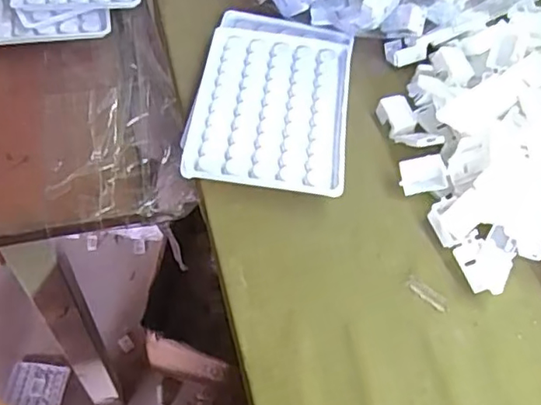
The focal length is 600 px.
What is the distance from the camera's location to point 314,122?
1.220 feet

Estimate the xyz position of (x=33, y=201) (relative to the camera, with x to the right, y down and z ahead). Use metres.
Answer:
(-0.155, -0.001, 0.393)

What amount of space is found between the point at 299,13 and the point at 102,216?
0.645 ft

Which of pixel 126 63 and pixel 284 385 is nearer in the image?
pixel 284 385

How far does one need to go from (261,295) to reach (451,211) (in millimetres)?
120

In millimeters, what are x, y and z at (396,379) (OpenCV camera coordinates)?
(64, 90, 309)

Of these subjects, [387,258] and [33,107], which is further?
[33,107]

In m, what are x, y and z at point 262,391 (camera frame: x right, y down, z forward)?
(-0.004, 0.094, 0.302)

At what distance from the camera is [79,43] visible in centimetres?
45.3

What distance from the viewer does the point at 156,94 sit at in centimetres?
43.5

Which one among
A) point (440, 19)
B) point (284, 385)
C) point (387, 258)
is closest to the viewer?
point (284, 385)

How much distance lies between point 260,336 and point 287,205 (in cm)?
7.9

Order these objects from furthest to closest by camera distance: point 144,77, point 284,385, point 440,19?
point 144,77, point 440,19, point 284,385

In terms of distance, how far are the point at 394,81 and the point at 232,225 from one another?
159 mm

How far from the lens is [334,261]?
33.9 centimetres

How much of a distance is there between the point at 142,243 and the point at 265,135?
2.735 feet

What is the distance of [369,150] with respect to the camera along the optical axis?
1.233 feet

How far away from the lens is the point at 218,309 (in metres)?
1.006

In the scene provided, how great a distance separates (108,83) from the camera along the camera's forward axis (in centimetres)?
44.2

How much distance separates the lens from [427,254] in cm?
34.8

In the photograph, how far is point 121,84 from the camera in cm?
43.9

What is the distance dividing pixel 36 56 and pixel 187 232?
644 millimetres

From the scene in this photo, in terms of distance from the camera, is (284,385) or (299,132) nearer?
(284,385)
